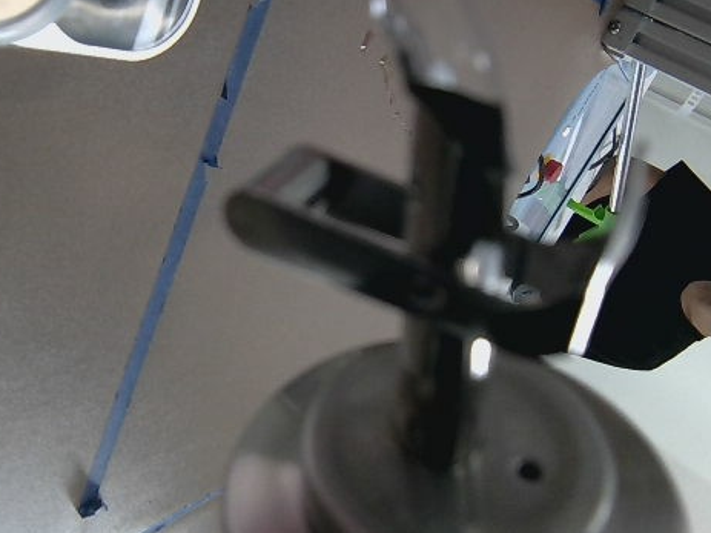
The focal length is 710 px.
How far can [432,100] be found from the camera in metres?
0.13

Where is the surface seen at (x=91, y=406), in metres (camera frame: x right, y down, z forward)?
(-0.123, 0.065, 0.328)

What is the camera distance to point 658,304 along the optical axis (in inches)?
67.25

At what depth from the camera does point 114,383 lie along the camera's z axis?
1.089ft

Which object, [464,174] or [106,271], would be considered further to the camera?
[106,271]

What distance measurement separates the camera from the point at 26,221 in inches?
9.41

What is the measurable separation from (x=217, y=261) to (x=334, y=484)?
212 mm

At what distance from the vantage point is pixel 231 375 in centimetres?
41.7

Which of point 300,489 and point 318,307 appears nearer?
point 300,489

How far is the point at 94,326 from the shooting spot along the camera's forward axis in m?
0.30

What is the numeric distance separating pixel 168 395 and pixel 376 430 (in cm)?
24.8

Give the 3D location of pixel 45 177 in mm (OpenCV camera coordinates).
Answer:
(-103, -30, 234)

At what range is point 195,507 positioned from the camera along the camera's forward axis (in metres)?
0.49

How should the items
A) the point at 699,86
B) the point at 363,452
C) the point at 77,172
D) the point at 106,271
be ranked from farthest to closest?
the point at 699,86 > the point at 106,271 > the point at 77,172 > the point at 363,452

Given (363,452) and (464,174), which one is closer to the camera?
(464,174)

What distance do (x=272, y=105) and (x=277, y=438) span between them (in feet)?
0.60

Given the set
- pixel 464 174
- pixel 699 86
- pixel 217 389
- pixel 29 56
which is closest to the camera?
pixel 464 174

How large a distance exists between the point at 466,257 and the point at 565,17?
1.377 feet

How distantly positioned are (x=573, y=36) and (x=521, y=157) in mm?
106

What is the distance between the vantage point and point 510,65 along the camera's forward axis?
471 mm

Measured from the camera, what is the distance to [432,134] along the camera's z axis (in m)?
0.13

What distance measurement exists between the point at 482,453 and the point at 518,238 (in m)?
0.05

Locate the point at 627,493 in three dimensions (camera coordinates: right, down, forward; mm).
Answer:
(56, 47, 148)
